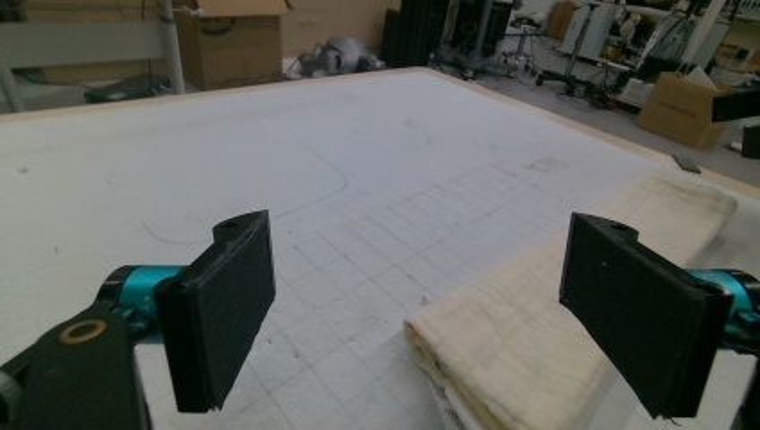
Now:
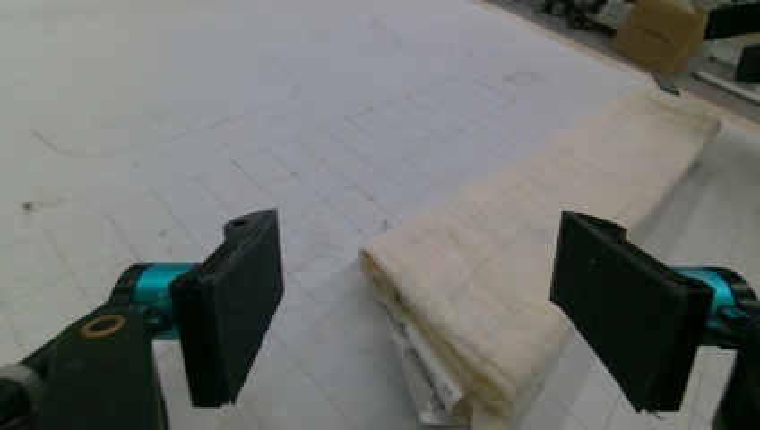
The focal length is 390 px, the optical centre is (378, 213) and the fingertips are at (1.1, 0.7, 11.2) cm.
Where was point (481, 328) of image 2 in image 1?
[511, 390]
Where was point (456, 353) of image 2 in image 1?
[489, 412]
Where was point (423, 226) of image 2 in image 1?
[457, 301]
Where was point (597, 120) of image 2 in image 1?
[614, 202]
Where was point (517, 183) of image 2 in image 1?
[539, 262]
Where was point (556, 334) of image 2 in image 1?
[580, 398]
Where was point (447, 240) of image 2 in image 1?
[478, 314]
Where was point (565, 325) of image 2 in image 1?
[588, 390]
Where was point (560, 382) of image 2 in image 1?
out of view
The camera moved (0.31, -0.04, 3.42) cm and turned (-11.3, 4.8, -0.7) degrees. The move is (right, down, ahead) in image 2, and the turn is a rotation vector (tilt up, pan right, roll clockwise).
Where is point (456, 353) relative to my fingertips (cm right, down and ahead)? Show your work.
Same point in image 1: (489, 412)
Lens distortion: small
Corrected for the turn = (489, 412) rotated by (11.3, -4.8, 0.7) degrees = (446, 321)
Shift in y = 321 - 353 = -32 px
Pixels from centre = 321 - 213 = 108 px
Depth = (focal length * move down - pixels from centre * move ahead) / shift = (390 * (-0.04) - 108 * 3.42) / (-32) = (-15.6 - 369.36) / (-32) = -384.96 / (-32) = 12.0 cm
Right of the camera = (x - centre x) * depth / focal length = (456 - 378) * 12.0 / 390 = 2.4 cm
Down from the camera = (y - centre y) * depth / focal length = (353 - 213) * 12.0 / 390 = 4.3 cm
From the fingertips = (right, down, depth) - fingertips = (2.4, 4.3, 12.0) - (1.1, 0.7, 11.2) = (1.3, 3.6, 0.8) cm
Between the fingers? no
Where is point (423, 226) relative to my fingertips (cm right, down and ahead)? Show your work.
Same point in image 1: (457, 301)
Lens distortion: small
Corrected for the turn = (457, 301) rotated by (11.3, -4.8, 0.7) degrees = (421, 223)
Shift in y = 223 - 226 = -3 px, too small to triangulate
Depth ~ 16.5 cm
Right of the camera = (x - centre x) * depth / focal length = (423 - 378) * 16.5 / 390 = 1.9 cm
Down from the camera = (y - centre y) * depth / focal length = (226 - 213) * 16.5 / 390 = 0.6 cm
From the fingertips = (right, down, depth) - fingertips = (1.9, 0.6, 16.5) - (1.1, 0.7, 11.2) = (0.8, -0.1, 5.3) cm
Between the fingers? no
